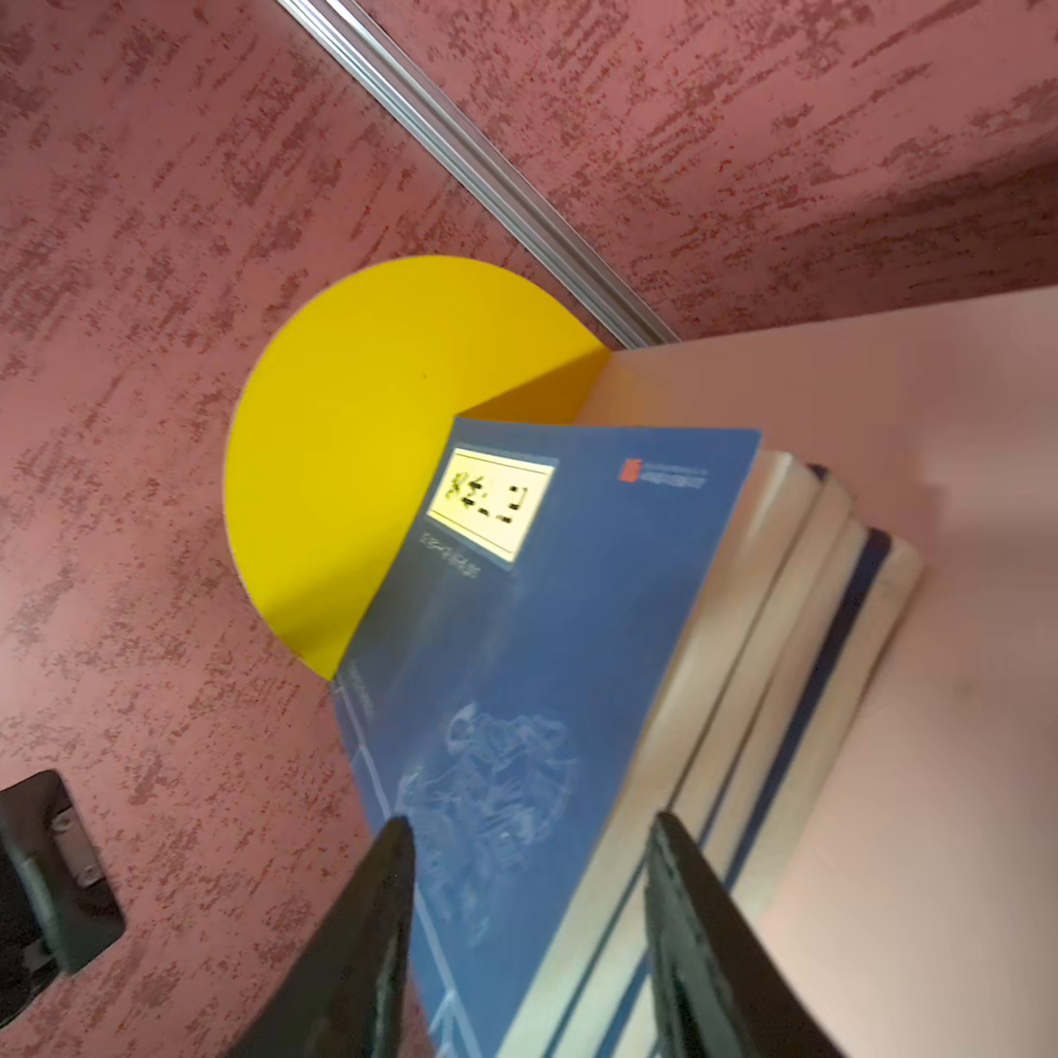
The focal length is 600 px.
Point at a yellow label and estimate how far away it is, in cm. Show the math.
Location: (491, 490)
Edge pixels: (469, 540), (505, 456)
Size in pixels = sqrt((505 - 469)^2 + (540 - 456)^2) = 91 px
Actual size: about 3.1 cm
Depth = focal length * actual size / size in pixels = 600 * 3.1 / 91 = 20.4 cm
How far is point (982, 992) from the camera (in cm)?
9.0
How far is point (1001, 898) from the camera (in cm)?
9.4
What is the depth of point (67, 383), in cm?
47.3
